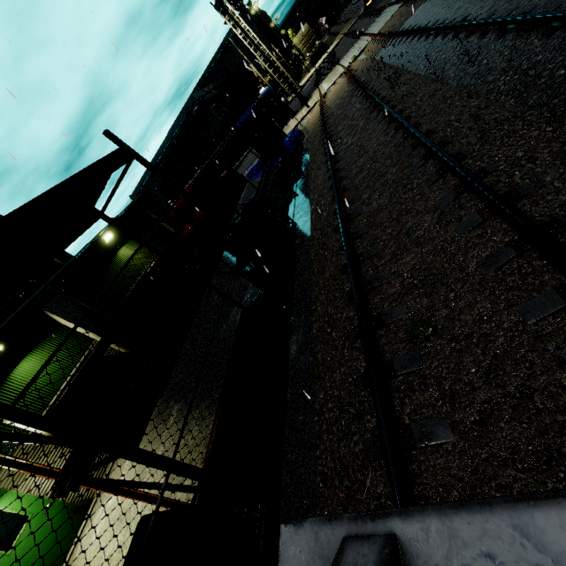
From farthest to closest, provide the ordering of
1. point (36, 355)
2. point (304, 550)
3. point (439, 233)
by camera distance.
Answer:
point (36, 355) > point (439, 233) > point (304, 550)

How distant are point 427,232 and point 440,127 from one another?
111 inches

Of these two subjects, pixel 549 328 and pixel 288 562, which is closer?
pixel 288 562

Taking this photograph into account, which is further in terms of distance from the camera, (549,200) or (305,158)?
(305,158)

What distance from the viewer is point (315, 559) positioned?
1.38 metres

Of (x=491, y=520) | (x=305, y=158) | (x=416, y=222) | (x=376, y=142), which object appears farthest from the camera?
(x=305, y=158)

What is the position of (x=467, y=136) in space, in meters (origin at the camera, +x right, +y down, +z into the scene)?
(3.13, -2.48, 4.80)

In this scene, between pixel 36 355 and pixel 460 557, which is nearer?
pixel 460 557

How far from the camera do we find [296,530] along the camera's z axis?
1533 millimetres

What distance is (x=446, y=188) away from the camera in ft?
14.6

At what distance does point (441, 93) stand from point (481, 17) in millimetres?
2679

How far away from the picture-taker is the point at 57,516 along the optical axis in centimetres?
791

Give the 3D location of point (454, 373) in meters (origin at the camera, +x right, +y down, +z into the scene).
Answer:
(1.71, 0.90, 2.82)

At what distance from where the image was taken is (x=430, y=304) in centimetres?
348

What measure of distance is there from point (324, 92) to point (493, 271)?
2094 centimetres

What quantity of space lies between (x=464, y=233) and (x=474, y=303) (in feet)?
3.63

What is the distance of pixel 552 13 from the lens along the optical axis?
4.59 m

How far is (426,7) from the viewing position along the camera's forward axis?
38.4ft

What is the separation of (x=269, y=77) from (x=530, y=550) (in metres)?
26.3

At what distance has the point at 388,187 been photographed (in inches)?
228

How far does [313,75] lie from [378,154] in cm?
3531

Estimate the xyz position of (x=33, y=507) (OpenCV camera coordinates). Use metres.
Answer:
(-6.80, 6.10, 7.70)

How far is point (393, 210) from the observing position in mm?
5215
